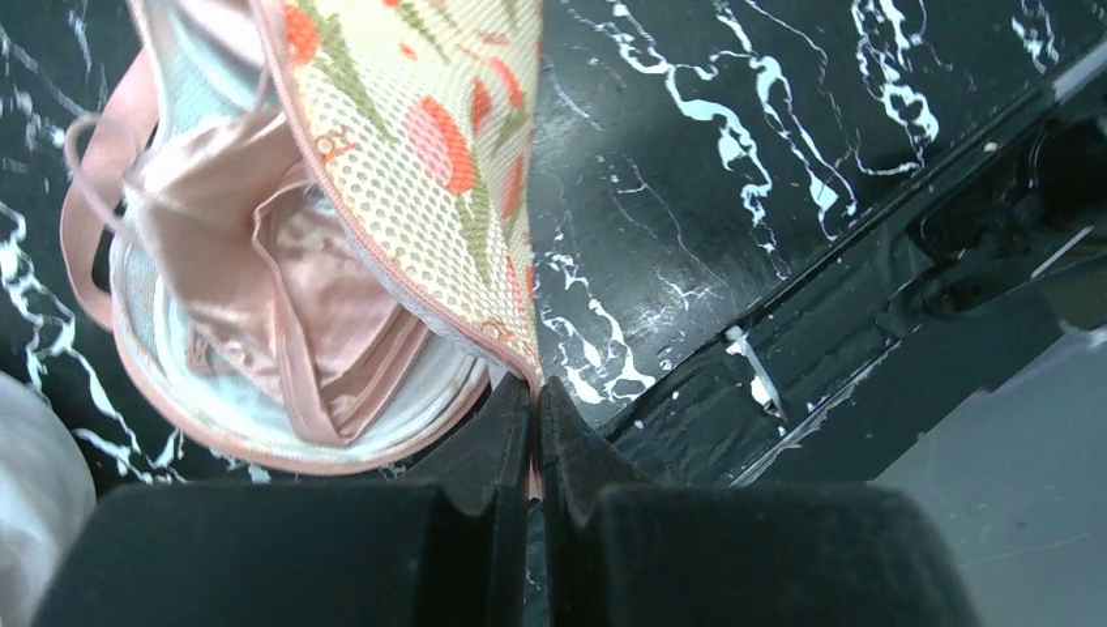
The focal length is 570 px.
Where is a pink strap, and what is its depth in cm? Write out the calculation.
Position in the image: (94, 195)
Edges: (79, 303), (131, 66)
Size in pixels = √((131 - 79)² + (303 - 66)²) = 243 px
True size ≈ 11.9 cm
Distance from the camera = focal length × true size / size in pixels = 570 × 11.9 / 243 = 27.9 cm
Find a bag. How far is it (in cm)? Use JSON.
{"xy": [316, 307], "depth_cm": 26.4}
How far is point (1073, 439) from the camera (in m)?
0.350
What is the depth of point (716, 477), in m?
0.321
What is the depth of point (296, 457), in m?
0.254
